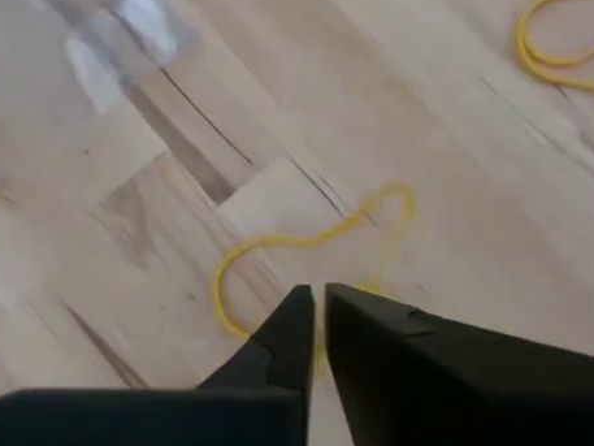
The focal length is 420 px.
The spot at (454,56) — depth, in cm? Format: JSON

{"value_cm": 17.0}

The spot at (320,380) — depth, in cm? Format: JSON

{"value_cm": 15.8}

The spot at (168,26) — depth, in cm? Format: JSON

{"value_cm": 16.9}

The spot at (538,21) — depth, in cm? Format: JSON

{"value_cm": 17.2}

The spot at (21,307) — depth, in cm? Format: JSON

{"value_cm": 15.8}

The spot at (471,109) — depth, in cm? Format: JSON

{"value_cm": 16.8}

